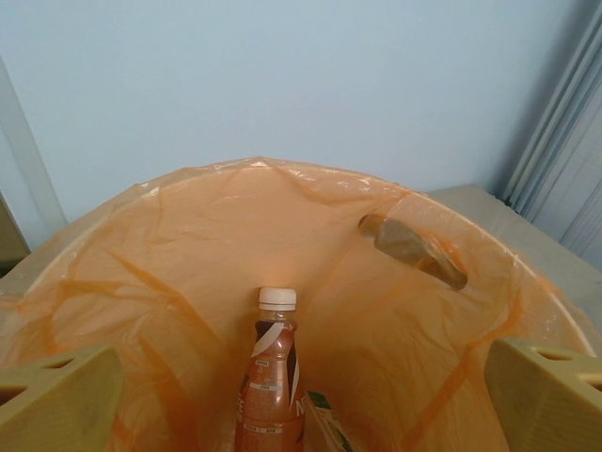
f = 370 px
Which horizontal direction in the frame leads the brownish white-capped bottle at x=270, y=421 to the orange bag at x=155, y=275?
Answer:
Left.
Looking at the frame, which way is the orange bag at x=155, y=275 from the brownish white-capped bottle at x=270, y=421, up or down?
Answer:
Up.
